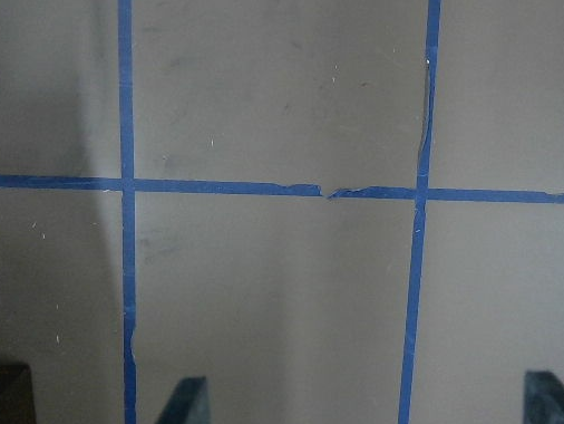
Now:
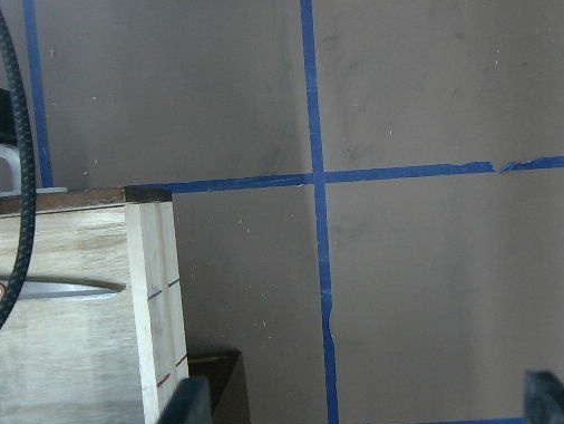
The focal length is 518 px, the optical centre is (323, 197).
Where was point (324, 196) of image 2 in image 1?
[133, 205]
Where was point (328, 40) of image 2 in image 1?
[147, 31]
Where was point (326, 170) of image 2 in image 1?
[136, 176]
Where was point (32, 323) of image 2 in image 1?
out of view
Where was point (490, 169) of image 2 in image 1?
[318, 193]
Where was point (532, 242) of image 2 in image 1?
[355, 273]
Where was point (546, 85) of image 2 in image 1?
[385, 110]
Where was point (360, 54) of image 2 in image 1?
[184, 51]
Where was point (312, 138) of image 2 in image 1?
[123, 140]
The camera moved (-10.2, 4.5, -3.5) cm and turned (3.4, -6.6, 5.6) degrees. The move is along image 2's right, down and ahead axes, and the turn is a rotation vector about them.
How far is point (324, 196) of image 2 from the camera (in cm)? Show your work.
Same point in image 1: (133, 205)
Lens distortion: small
With the camera's turn undone = (133, 205) rotated by (-3.4, 6.6, -5.6) degrees = (201, 250)
Shift in x = 201 - 324 = -123 px
Pixels from centre = 201 - 323 = -122 px
Depth = (focal length * move right - pixels from centre * move ahead) / shift = (518 * (-10.2) - (-122) * (-3.5)) / (-123) = (-5283.6 - 427) / (-123) = -5710.6 / (-123) = 46.4 cm
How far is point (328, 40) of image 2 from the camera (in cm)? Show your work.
Same point in image 1: (147, 31)
Lens distortion: small
With the camera's turn undone = (147, 31) rotated by (-3.4, 6.6, -5.6) degrees = (200, 83)
Shift in x = 200 - 328 = -128 px
Pixels from centre = 200 - 323 = -123 px
Depth = (focal length * move right - pixels from centre * move ahead) / shift = (518 * (-10.2) - (-123) * (-3.5)) / (-128) = (-5283.6 - 430.5) / (-128) = -5714.1 / (-128) = 44.6 cm
